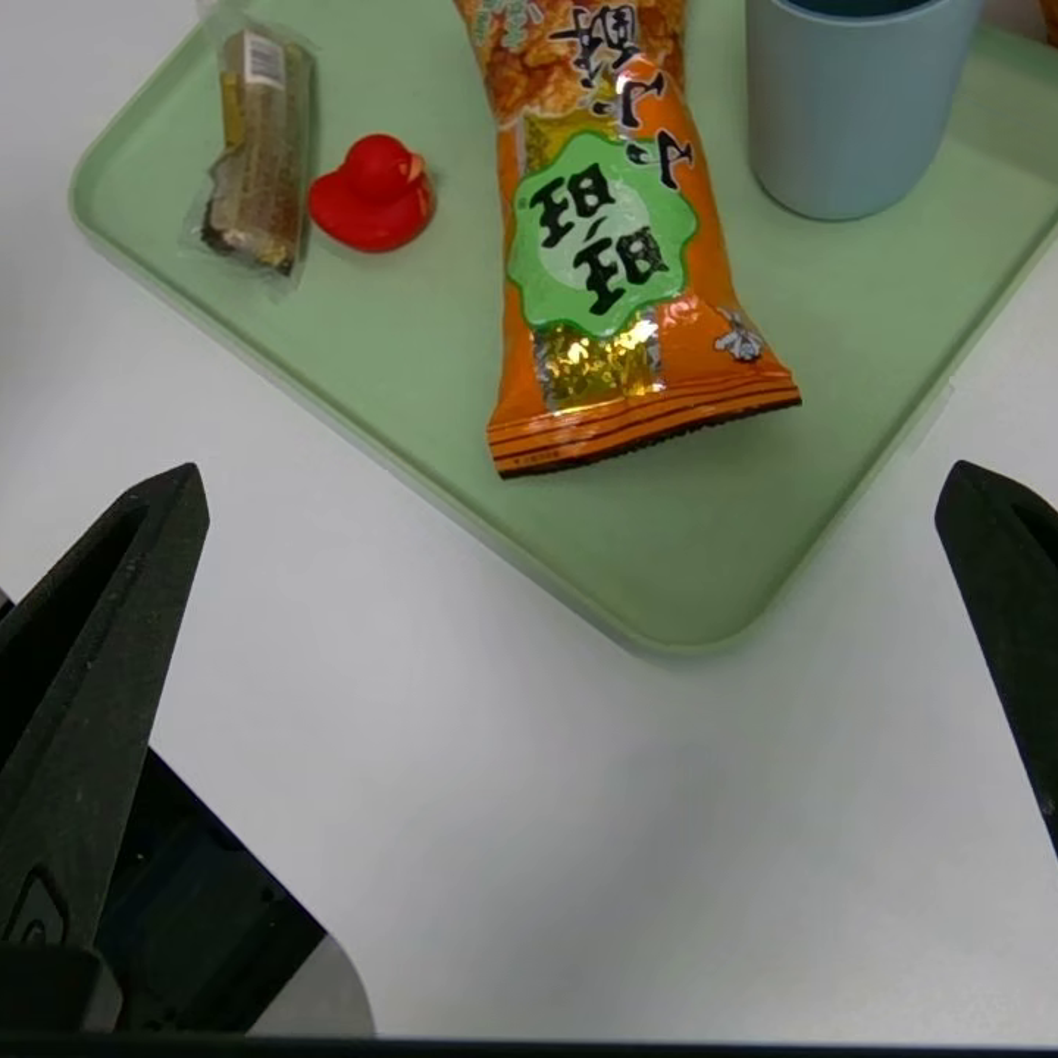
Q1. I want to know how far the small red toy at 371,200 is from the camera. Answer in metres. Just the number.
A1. 0.383

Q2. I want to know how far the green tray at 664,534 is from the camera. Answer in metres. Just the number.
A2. 0.340

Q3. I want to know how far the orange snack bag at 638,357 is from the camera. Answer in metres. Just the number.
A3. 0.328

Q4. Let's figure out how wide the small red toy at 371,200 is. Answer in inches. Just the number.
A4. 1.9

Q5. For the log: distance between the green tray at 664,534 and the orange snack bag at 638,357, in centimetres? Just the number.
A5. 6.3

